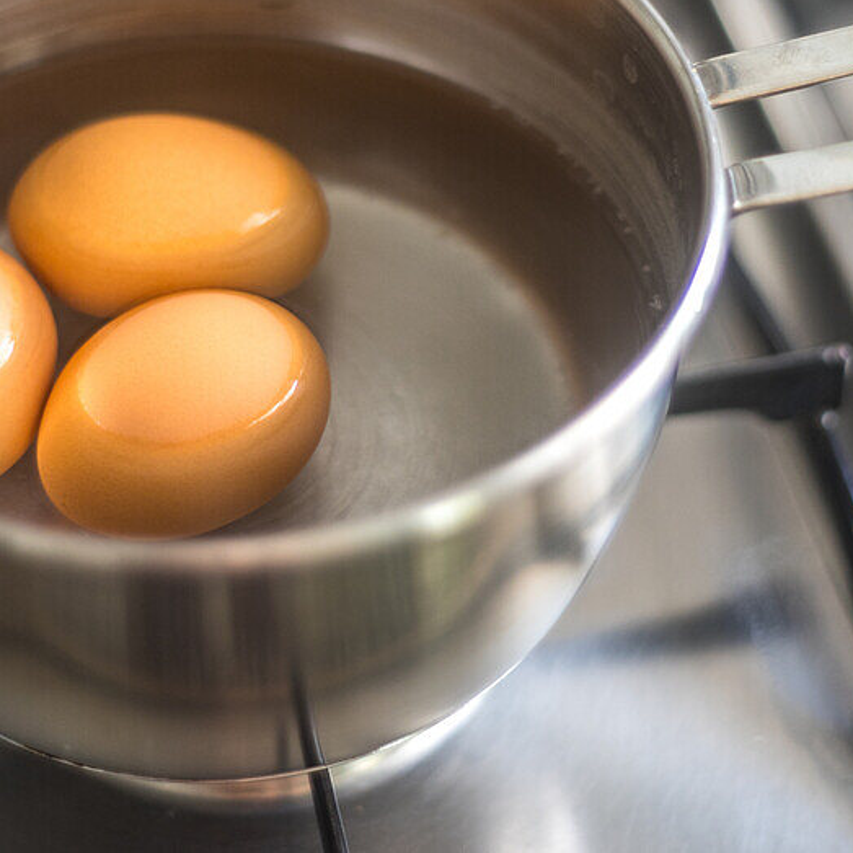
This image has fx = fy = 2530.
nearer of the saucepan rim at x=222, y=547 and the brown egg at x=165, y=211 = saucepan rim
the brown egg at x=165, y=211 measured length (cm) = 6
